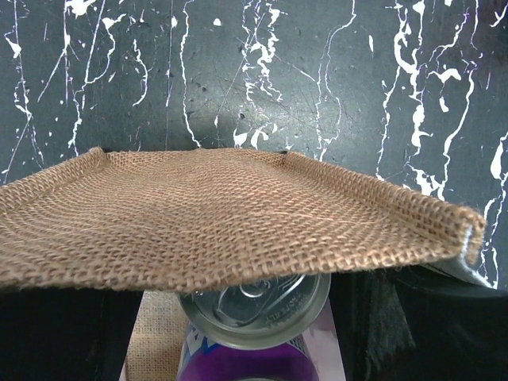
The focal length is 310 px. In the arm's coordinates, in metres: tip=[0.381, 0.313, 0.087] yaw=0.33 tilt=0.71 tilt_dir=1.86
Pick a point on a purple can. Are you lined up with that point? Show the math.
Purple can: pixel (254, 317)
Going straight down, the gripper lands at: (236, 199)
Offset right in the picture ≈ 0.005 m
Offset up in the picture ≈ -0.020 m
Picture right, in the arm's axes = (cos(yaw), sin(yaw)) = (cos(0.33), sin(0.33)) = (0.946, 0.324)
Picture up, in the arm's axes = (-sin(yaw), cos(yaw)) = (-0.324, 0.946)
Move = offset right × picture right + offset up × picture up = 0.005 × (0.946, 0.324) + (-0.020) × (-0.324, 0.946) = (0.011, -0.017) m
New position = tip + move = (0.381, 0.313) + (0.011, -0.017) = (0.392, 0.296) m
Length of the move = √(0.011² + (-0.017)²) = 0.02025 m
Lined up (within 0.02 m)? 0.02025 ≥ 0.02, so no
